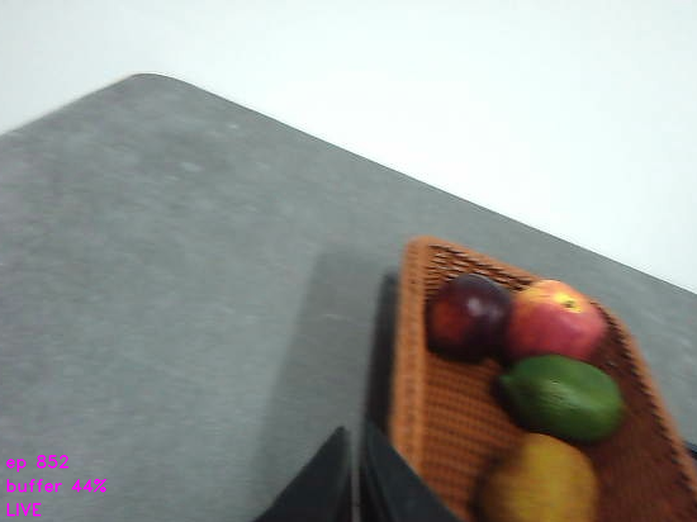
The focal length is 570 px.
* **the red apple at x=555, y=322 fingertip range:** 32cm
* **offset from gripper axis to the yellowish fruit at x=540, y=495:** Right by 9cm, down by 12cm
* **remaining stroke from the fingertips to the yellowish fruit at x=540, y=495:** 14cm
